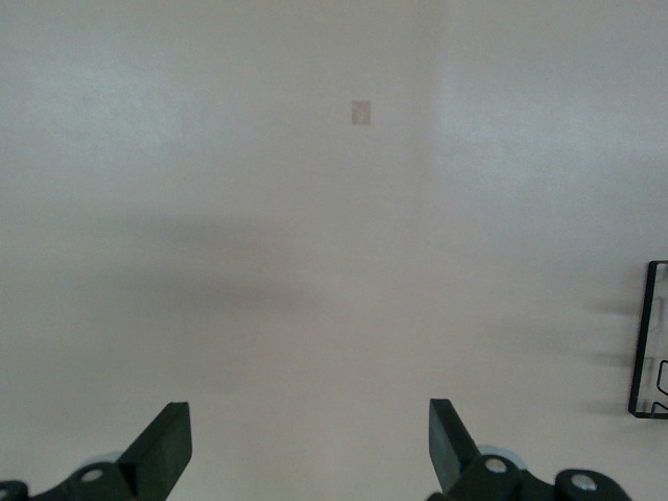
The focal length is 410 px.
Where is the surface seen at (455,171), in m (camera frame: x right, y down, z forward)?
(0.154, -0.109, 0.527)

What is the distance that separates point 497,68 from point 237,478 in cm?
69.6

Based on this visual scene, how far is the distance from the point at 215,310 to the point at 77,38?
1.317 feet

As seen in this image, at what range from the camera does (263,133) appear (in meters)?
0.53

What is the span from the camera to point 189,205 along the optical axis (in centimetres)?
55.5

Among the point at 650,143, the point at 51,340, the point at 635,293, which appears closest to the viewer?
the point at 650,143

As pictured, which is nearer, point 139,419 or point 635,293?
point 635,293

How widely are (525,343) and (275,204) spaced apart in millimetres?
399

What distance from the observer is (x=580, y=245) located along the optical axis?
21.08 inches

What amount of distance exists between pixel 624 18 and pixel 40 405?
972 millimetres

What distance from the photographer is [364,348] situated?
57.9cm

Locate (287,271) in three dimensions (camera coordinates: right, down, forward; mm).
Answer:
(-69, 23, 564)

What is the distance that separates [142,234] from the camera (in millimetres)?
566

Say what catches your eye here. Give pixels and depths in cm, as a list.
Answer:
- black cup holder [649, 340]: 55.2 cm

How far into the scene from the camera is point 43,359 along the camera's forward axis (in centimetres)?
61.1

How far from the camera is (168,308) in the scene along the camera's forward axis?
585mm

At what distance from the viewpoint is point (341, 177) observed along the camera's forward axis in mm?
537

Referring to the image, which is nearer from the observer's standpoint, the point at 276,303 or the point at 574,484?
the point at 574,484
